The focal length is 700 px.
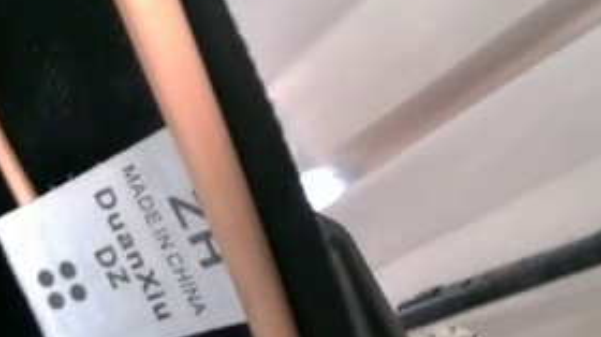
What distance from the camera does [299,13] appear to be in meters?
1.163

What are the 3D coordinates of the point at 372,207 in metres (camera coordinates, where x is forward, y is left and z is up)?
(1.176, -0.114, -0.066)

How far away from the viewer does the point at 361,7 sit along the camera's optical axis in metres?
1.082

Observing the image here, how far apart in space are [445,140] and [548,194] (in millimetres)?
166

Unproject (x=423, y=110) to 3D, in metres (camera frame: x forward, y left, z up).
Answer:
(1.064, -0.176, 0.083)

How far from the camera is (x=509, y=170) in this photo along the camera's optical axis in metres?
0.994

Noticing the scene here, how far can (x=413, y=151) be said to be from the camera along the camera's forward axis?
1.095 meters

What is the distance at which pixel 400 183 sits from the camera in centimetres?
112.5

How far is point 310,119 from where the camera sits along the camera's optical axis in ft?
3.982

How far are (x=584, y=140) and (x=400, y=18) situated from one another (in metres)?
0.309

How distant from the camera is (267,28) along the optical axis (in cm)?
121.4

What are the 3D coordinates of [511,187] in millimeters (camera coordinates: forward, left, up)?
(997, -287, -29)

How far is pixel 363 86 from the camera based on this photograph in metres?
1.122

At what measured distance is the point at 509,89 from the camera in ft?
3.171

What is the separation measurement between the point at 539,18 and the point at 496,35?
6.0 centimetres
